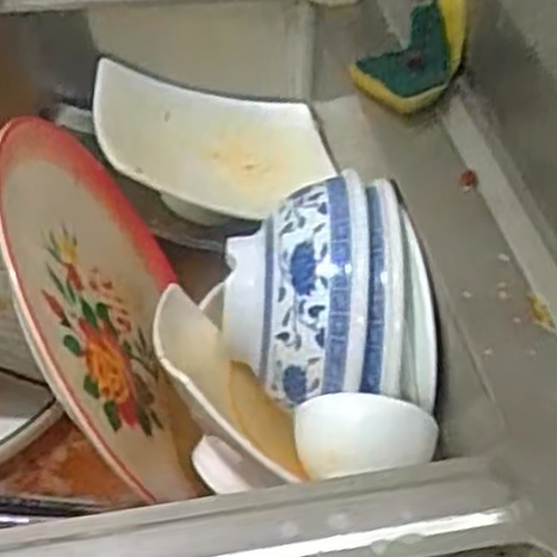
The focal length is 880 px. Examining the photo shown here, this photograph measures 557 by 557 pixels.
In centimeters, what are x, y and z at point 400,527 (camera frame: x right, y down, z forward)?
(5.8, 11.8, 40.8)

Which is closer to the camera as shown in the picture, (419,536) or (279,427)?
(419,536)

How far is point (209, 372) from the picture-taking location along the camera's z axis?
25.50 inches

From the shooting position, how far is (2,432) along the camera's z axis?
1.852 ft

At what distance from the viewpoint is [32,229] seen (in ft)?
1.791

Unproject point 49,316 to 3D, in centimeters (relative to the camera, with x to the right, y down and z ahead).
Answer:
(-13.0, 2.2, 50.6)

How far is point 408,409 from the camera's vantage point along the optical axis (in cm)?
54.4

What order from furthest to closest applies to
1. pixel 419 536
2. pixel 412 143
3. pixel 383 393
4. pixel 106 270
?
pixel 412 143, pixel 106 270, pixel 383 393, pixel 419 536

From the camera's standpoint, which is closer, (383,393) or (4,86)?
(383,393)

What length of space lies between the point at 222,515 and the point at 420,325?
0.213 m

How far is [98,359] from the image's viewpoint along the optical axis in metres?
0.537

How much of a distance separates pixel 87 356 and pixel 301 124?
397mm

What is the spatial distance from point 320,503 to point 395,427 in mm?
146

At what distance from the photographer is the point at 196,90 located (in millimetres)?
843

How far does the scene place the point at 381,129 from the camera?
0.798 meters

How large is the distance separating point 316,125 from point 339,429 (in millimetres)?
370

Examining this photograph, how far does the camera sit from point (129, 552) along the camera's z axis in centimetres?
40.1

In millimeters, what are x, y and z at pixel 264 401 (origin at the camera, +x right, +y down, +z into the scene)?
(-10, 89, 633)

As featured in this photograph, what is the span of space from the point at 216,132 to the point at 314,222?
10.89 inches

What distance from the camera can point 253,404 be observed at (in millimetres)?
636

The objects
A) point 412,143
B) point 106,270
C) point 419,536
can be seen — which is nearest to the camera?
point 419,536

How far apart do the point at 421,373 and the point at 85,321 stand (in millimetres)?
215
